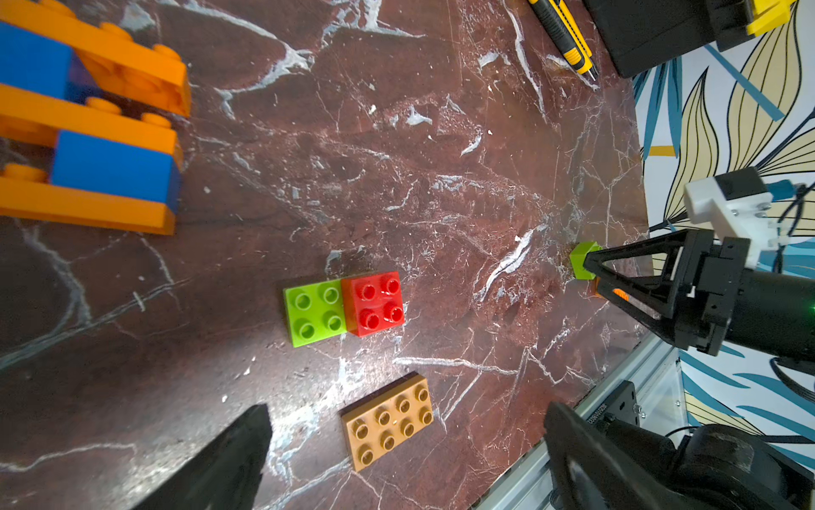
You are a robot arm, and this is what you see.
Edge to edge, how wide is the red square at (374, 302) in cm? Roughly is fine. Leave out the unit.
4

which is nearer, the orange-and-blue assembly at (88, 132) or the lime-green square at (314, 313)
orange-and-blue assembly

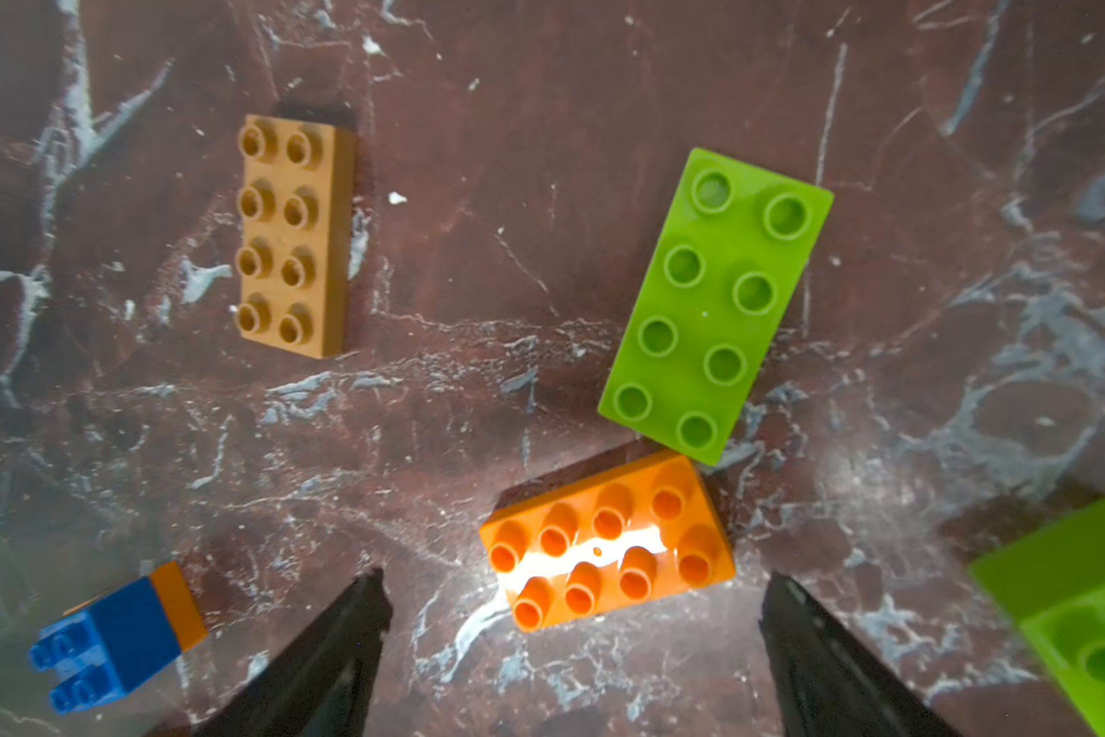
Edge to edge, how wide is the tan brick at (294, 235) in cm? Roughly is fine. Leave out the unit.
3

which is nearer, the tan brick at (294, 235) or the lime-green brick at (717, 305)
lime-green brick

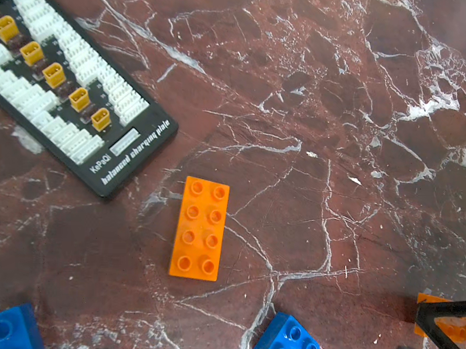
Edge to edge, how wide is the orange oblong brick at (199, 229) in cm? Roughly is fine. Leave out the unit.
3

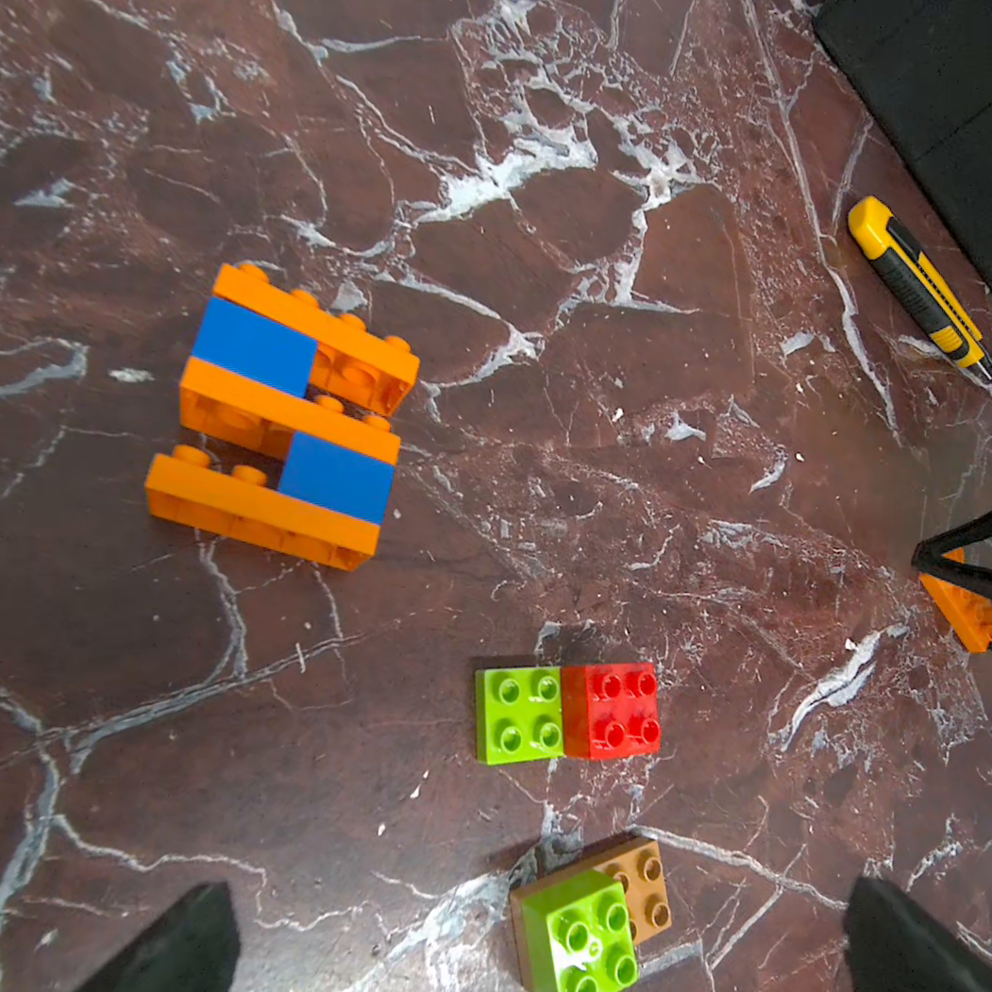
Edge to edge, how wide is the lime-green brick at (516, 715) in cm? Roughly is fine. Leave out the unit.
3

